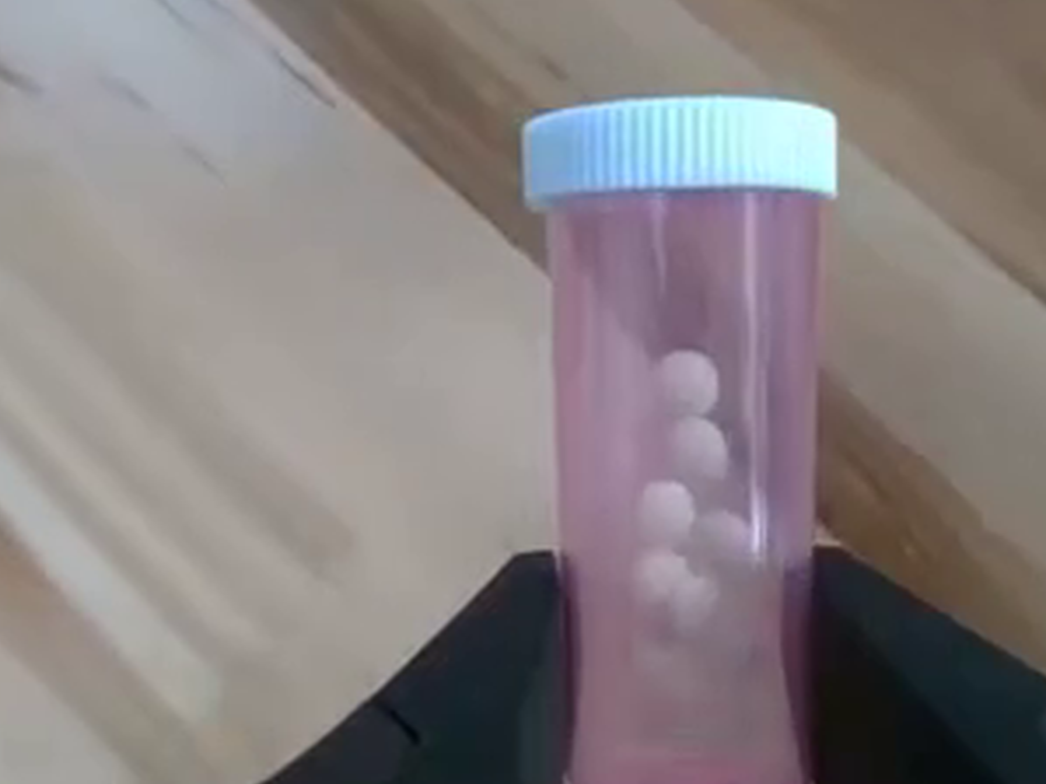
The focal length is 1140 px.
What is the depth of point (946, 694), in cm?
7.5
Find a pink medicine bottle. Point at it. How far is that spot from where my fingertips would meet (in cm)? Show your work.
Where the fingertips would meet: pixel (690, 598), depth ≈ 10.9 cm
Pink medicine bottle: pixel (680, 187), depth ≈ 9.1 cm
Ahead = object depth - fingertip depth = 9.1 - 10.9 = -1.8 cm
Right of the fingertips ≈ -0.3 cm
Down from the fingertips ≈ -3.6 cm
Distance = √(ahead² + right² + down²) = √((-1.8)² + (-0.3)² + (-3.6)²) = 4.0 cm
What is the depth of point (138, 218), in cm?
18.1
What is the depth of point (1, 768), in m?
0.175
